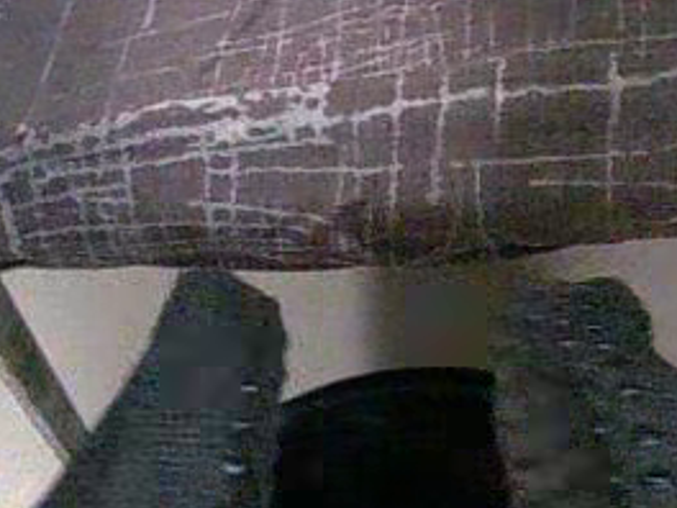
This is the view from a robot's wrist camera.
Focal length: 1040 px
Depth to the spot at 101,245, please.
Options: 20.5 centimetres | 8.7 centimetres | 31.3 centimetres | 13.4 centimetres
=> 31.3 centimetres
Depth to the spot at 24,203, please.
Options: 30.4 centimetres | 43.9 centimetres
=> 30.4 centimetres
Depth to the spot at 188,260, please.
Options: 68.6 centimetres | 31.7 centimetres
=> 31.7 centimetres
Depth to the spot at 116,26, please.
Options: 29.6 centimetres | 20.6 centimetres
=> 29.6 centimetres
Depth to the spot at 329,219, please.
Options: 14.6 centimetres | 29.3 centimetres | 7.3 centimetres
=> 29.3 centimetres
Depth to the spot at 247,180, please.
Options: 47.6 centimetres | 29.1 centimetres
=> 29.1 centimetres
